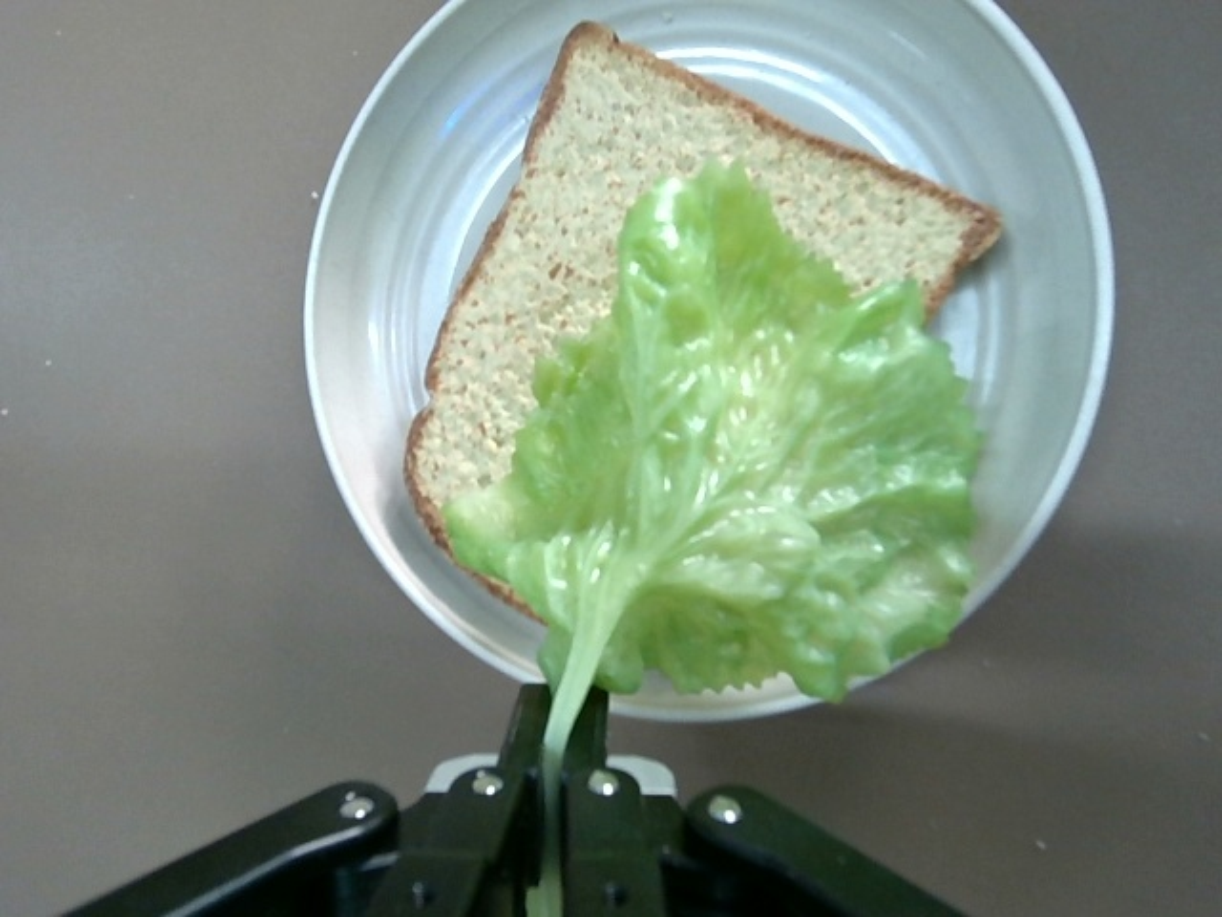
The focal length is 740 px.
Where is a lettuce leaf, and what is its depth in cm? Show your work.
Pixel: (732, 507)
Edge pixels: (543, 361), (958, 620)
Size in pixels = √((958 - 543)² + (620 - 361)²) = 489 px
Real size ≈ 9.4 cm
Distance from the camera = focal length × real size / size in pixels = 740 × 9.4 / 489 = 14.2 cm
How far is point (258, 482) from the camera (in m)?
0.243
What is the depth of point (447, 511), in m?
0.163
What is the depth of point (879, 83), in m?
0.179
